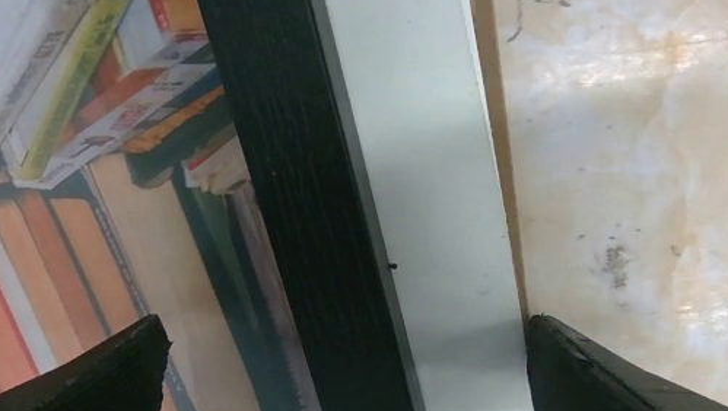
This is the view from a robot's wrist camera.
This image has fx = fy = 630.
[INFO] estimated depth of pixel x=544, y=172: 5.5 inches
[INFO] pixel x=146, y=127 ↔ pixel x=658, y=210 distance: 4.6 inches
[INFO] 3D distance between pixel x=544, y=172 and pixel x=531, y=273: 0.9 inches
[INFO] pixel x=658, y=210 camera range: 5.5 inches
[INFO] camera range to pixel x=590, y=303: 5.8 inches
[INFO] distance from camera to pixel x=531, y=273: 5.8 inches
